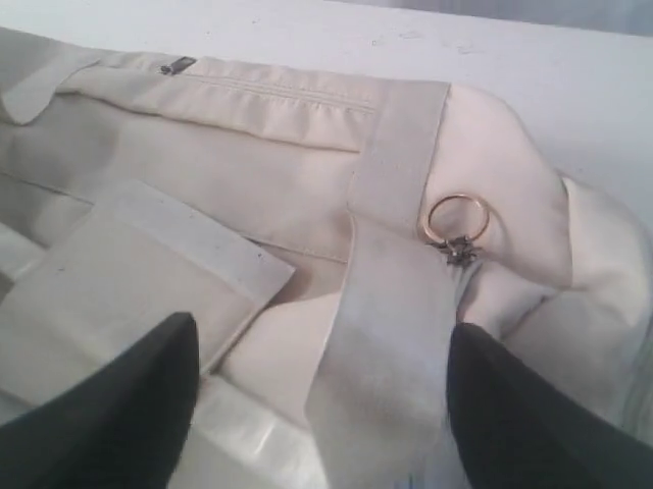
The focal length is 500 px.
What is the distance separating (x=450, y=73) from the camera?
36.2cm

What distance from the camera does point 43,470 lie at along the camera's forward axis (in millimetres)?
59

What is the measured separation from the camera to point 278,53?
1.321 ft

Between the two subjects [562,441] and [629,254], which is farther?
[629,254]

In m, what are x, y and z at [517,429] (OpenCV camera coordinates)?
(0.031, 0.033, 0.083)

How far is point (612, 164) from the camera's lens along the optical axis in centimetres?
30.9

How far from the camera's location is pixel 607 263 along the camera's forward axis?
185 mm

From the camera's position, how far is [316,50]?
39.5 centimetres

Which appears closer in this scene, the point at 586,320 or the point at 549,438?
the point at 549,438

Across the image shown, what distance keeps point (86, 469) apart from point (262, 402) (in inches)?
4.75

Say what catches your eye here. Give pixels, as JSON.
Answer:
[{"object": "handle strap", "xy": [393, 307]}]

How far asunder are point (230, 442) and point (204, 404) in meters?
0.016

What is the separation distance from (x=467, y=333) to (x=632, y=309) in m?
0.098

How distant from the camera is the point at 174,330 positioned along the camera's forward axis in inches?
4.09

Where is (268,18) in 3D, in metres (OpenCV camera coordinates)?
(-0.047, -0.171, 0.419)

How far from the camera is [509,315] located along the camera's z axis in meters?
0.178

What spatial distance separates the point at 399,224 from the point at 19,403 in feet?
0.578

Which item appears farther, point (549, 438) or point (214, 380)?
point (214, 380)
